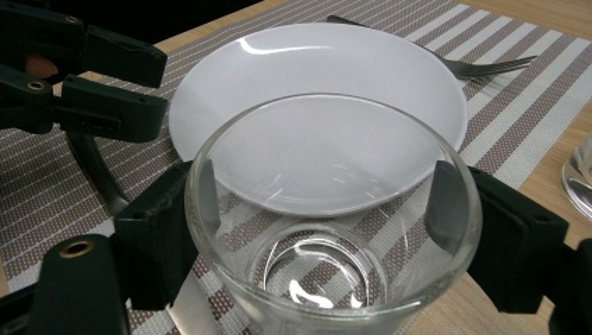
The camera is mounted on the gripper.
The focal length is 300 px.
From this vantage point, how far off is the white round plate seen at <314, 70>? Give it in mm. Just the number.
253

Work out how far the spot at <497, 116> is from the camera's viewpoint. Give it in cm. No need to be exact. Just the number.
21

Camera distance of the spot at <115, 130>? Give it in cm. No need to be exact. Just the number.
13

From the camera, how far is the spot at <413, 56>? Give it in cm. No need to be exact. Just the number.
24

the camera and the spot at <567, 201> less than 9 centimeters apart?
no

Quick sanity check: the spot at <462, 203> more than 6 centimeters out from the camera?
yes

